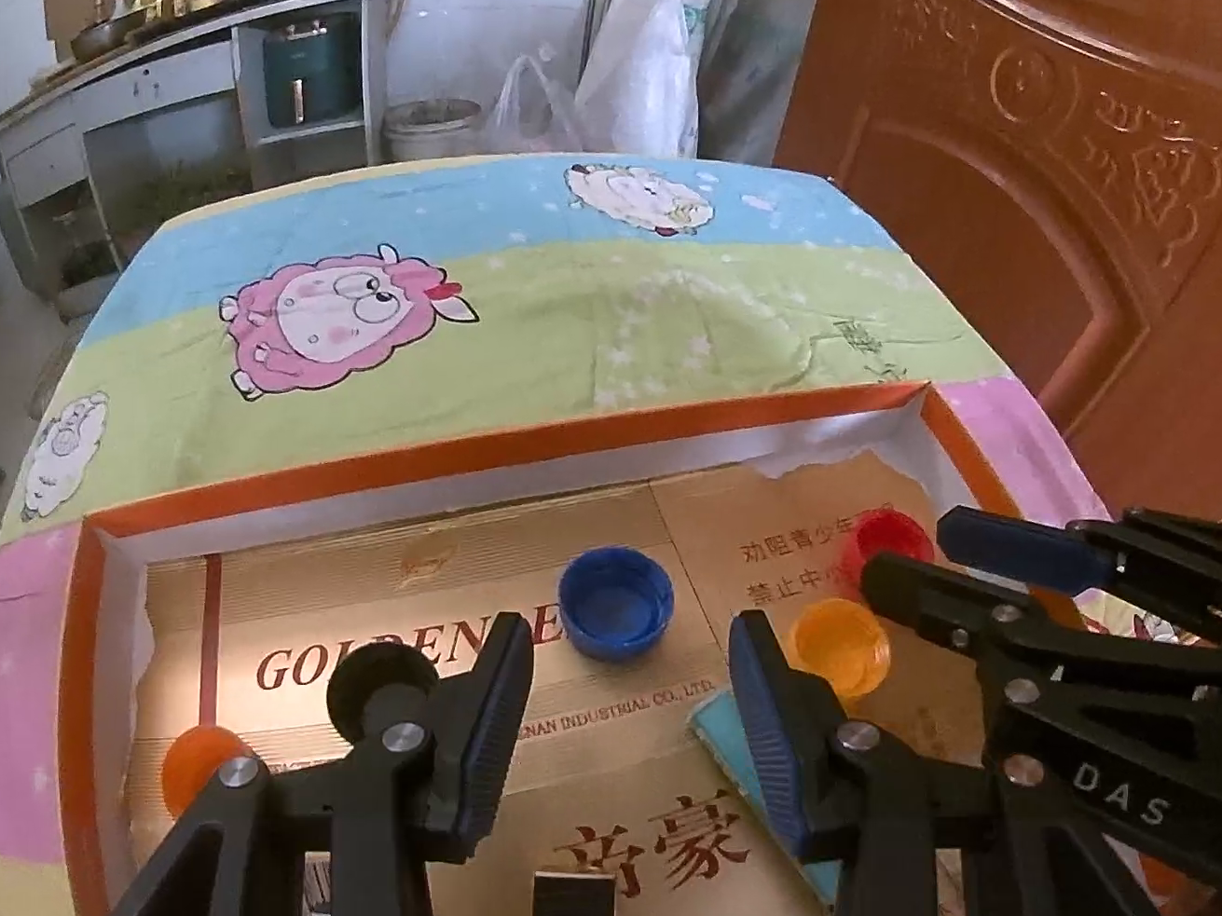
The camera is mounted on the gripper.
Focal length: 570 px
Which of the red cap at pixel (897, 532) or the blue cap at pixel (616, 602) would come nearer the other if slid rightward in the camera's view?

the blue cap

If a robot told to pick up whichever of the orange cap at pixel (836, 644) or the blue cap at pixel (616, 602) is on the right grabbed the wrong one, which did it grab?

the blue cap

